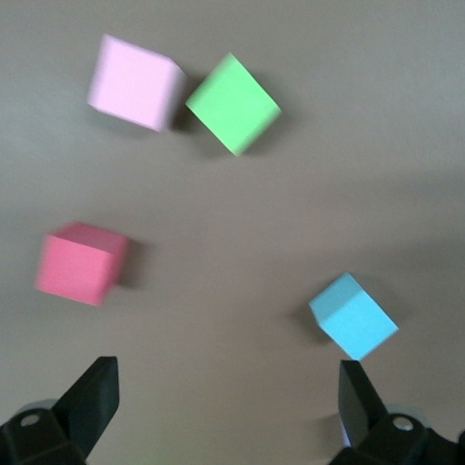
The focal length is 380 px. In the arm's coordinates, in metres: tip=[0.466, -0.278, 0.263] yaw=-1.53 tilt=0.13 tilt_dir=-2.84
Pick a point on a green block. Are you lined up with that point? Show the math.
Green block: at (229, 102)
Where the gripper would land: (236, 242)
Offset right in the image: about -0.002 m
Offset up in the image: about 0.143 m
Image right, in the arm's axes = (cos(yaw), sin(yaw)) = (cos(-1.53), sin(-1.53)) = (0.041, -0.999)
Image up, in the arm's axes = (-sin(yaw), cos(yaw)) = (0.999, 0.041)
Move = offset right * image right + offset up * image up = -0.002 * (0.041, -0.999) + 0.143 * (0.999, 0.041) = (0.143, 0.008) m
New position = tip + move = (0.466, -0.278) + (0.143, 0.008) = (0.609, -0.270) m
Distance to move = sqrt(0.143^2 + 0.008^2) = 0.143 m
Lined up (within 0.02 m)? 0.143 >= 0.02, so no
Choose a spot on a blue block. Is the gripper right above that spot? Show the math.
Blue block: at (350, 317)
Where the gripper would land: (236, 242)
Offset right in the image: about 0.118 m
Offset up in the image: about -0.071 m
Image right, in the arm's axes = (cos(yaw), sin(yaw)) = (cos(-1.53), sin(-1.53)) = (0.041, -0.999)
Image up, in the arm's axes = (-sin(yaw), cos(yaw)) = (0.999, 0.041)
Move = offset right * image right + offset up * image up = 0.118 * (0.041, -0.999) + (-0.071) * (0.999, 0.041) = (-0.066, -0.121) m
New position = tip + move = (0.466, -0.278) + (-0.066, -0.121) = (0.400, -0.399) m
Distance to move = sqrt((-0.066)^2 + (-0.121)^2) = 0.138 m
Lined up (within 0.02 m)? 0.138 >= 0.02, so no
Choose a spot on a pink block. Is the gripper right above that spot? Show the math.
Pink block: at (137, 86)
Where the gripper would land: (236, 242)
Offset right in the image: about -0.082 m
Offset up in the image: about 0.157 m
Image right, in the arm's axes = (cos(yaw), sin(yaw)) = (cos(-1.53), sin(-1.53)) = (0.041, -0.999)
Image up, in the arm's axes = (-sin(yaw), cos(yaw)) = (0.999, 0.041)
Move = offset right * image right + offset up * image up = -0.082 * (0.041, -0.999) + 0.157 * (0.999, 0.041) = (0.153, 0.088) m
New position = tip + move = (0.466, -0.278) + (0.153, 0.088) = (0.619, -0.190) m
Distance to move = sqrt(0.153^2 + 0.088^2) = 0.177 m
Lined up (within 0.02 m)? 0.177 >= 0.02, so no
